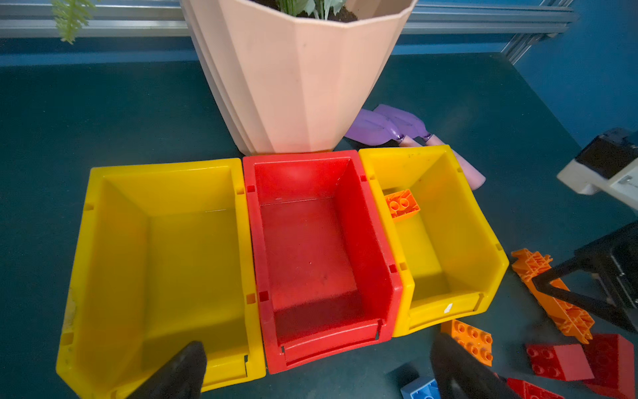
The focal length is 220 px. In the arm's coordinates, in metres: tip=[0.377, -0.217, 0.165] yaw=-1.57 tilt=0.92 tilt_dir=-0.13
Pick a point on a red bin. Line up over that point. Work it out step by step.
Red bin: pixel (329, 281)
Spot straight below the gripper: (290, 337)
Gap right in the image ~ 0.046 m
Gap up in the image ~ 0.052 m
Image right, in the arm's axes = (cos(yaw), sin(yaw)) = (cos(-1.57), sin(-1.57)) = (0.001, -1.000)
Image up, in the arm's axes = (-sin(yaw), cos(yaw)) = (1.000, 0.001)
Move = gap right * image right + gap up * image up = 0.046 * (0.001, -1.000) + 0.052 * (1.000, 0.001) = (0.052, -0.046) m
Goal = tip + move = (0.377, -0.217) + (0.052, -0.046) = (0.429, -0.263) m
Length of the move = sqrt(0.052**2 + (-0.046)**2) = 0.069 m
Lined up before the move (within 0.02 m)? 0.069 >= 0.02, so no
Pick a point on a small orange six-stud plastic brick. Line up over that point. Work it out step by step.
Small orange six-stud plastic brick: pixel (473, 338)
Spot straight below the gripper: (290, 337)
Gap right in the image ~ 0.203 m
Gap up in the image ~ -0.004 m
Image right, in the arm's axes = (cos(yaw), sin(yaw)) = (cos(-1.57), sin(-1.57)) = (0.001, -1.000)
Image up, in the arm's axes = (-sin(yaw), cos(yaw)) = (1.000, 0.001)
Move = gap right * image right + gap up * image up = 0.203 * (0.001, -1.000) + (-0.004) * (1.000, 0.001) = (-0.004, -0.203) m
Goal = tip + move = (0.377, -0.217) + (-0.004, -0.203) = (0.373, -0.420) m
Length of the move = sqrt((-0.004)**2 + (-0.203)**2) = 0.203 m
Lined up before the move (within 0.02 m)? 0.203 >= 0.02, so no
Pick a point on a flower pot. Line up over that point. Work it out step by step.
Flower pot: pixel (293, 71)
Spot straight below the gripper: (290, 337)
Gap right in the image ~ -0.015 m
Gap up in the image ~ 0.160 m
Image right, in the arm's axes = (cos(yaw), sin(yaw)) = (cos(-1.57), sin(-1.57)) = (0.001, -1.000)
Image up, in the arm's axes = (-sin(yaw), cos(yaw)) = (1.000, 0.001)
Move = gap right * image right + gap up * image up = -0.015 * (0.001, -1.000) + 0.160 * (1.000, 0.001) = (0.160, 0.015) m
Goal = tip + move = (0.377, -0.217) + (0.160, 0.015) = (0.537, -0.202) m
Length of the move = sqrt(0.160**2 + 0.015**2) = 0.161 m
Lined up before the move (within 0.02 m)? 0.161 >= 0.02, so no
